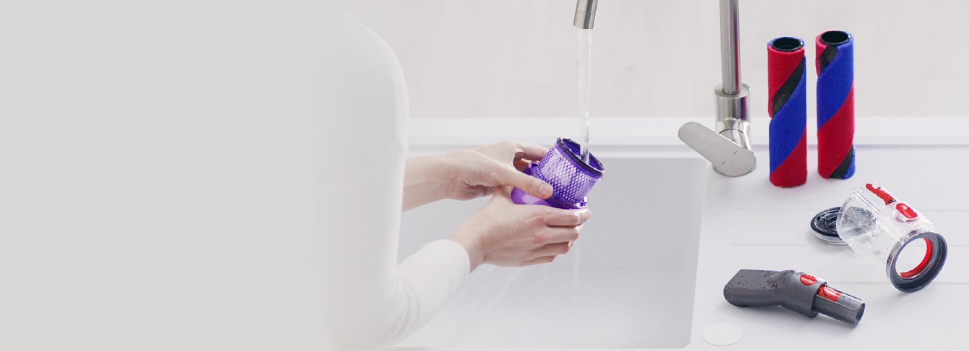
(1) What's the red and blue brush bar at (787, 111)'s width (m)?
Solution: about 0.06 metres
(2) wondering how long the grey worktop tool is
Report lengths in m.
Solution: about 0.18 metres
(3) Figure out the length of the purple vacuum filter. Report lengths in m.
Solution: about 0.12 metres
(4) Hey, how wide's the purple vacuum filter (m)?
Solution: about 0.09 metres
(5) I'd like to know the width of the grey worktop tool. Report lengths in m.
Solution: about 0.05 metres
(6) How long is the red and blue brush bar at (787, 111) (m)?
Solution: about 0.22 metres
